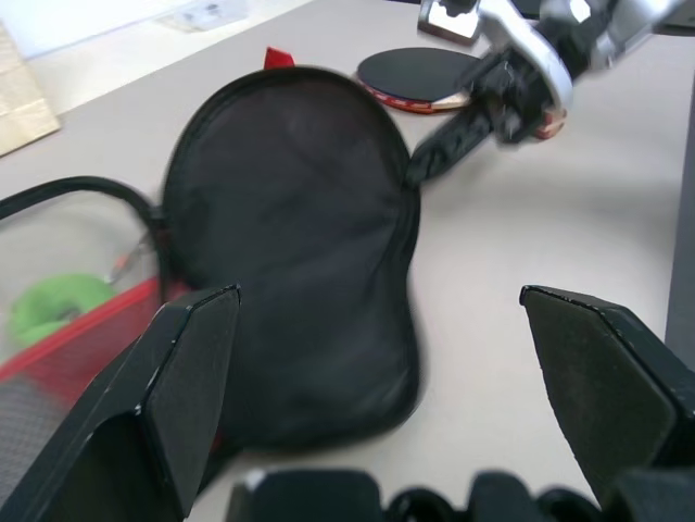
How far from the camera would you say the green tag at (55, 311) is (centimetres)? It's roughly 25.0 centimetres from the lens.
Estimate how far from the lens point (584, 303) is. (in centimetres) 8.1 centimetres or so.
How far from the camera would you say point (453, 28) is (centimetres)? It's roughly 27.8 centimetres from the lens.
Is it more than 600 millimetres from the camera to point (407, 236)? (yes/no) No.
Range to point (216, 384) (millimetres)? Its depth is about 86 millimetres.
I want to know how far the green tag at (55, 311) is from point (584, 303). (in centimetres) Just about 27.5 centimetres.
